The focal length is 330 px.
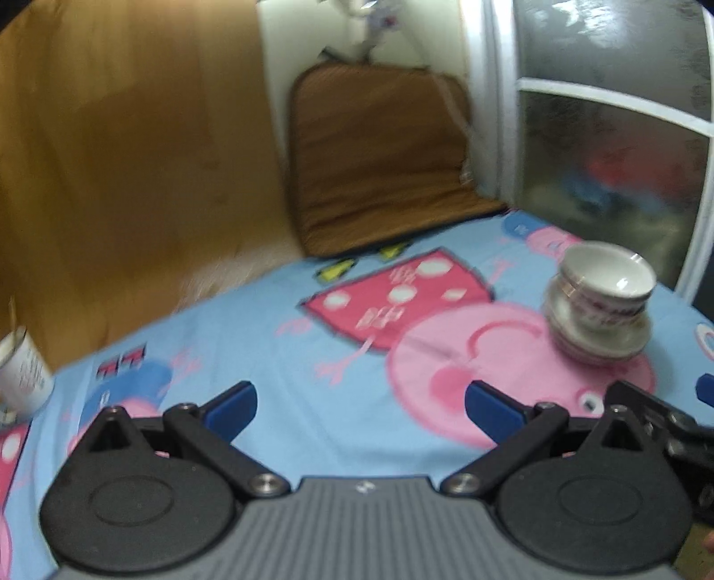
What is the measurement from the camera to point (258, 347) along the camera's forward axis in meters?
0.32

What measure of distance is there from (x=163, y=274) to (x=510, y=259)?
481 mm

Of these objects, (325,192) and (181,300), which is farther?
(325,192)

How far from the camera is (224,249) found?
1.502ft

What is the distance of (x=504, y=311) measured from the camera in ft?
1.04

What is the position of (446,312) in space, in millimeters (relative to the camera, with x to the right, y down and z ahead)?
(80, 6, 324)

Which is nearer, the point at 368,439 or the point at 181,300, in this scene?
the point at 368,439

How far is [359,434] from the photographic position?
0.742 ft

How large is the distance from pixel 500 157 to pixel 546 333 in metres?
0.50

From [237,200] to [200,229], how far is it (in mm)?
68

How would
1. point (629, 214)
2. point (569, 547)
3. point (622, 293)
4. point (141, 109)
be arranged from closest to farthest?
point (569, 547) → point (622, 293) → point (141, 109) → point (629, 214)

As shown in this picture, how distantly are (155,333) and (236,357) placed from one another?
15.1cm

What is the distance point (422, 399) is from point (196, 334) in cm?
26.3

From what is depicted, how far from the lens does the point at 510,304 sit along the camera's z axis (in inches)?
12.80

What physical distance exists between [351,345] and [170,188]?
328mm

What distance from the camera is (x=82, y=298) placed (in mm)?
351

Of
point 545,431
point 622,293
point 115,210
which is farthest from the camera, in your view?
point 115,210

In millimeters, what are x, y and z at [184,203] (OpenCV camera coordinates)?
(-252, -144, 396)

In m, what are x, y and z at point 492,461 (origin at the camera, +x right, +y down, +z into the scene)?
(0.028, 0.034, 0.063)

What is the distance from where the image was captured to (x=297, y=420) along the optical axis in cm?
24.1

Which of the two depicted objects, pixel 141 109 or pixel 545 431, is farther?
pixel 141 109

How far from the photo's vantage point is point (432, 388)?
0.25 metres

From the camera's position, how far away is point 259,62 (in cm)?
34.6
